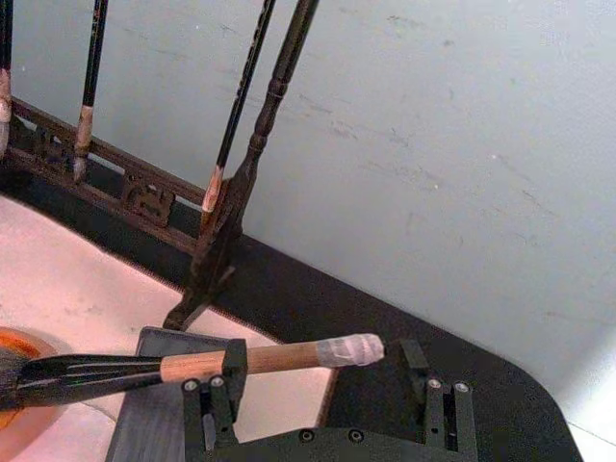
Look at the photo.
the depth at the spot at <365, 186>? Roughly 43.3 cm.
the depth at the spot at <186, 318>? Roughly 30.3 cm.
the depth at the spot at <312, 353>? Roughly 19.3 cm.
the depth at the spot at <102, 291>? Roughly 31.9 cm.
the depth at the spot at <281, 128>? Roughly 43.7 cm.
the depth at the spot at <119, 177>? Roughly 49.9 cm.
